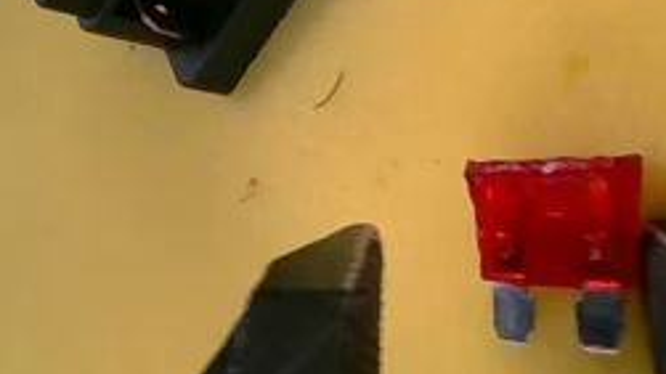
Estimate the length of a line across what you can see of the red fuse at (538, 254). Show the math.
True size: about 1.4 cm
Endpoints: (481, 254), (638, 254)
Size in the image = 638 - 481 = 157 px
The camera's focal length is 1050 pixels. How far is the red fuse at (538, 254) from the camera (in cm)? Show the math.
Distance = focal length * true size / size in the image = 1050 * 1.4 / 157 = 9.4 cm
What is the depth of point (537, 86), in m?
0.11
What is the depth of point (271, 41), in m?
0.14
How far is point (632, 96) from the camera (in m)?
0.10
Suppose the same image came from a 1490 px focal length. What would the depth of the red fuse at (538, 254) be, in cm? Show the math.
Distance = focal length * true size / size in the image = 1490 * 1.4 / 157 = 13.3 cm
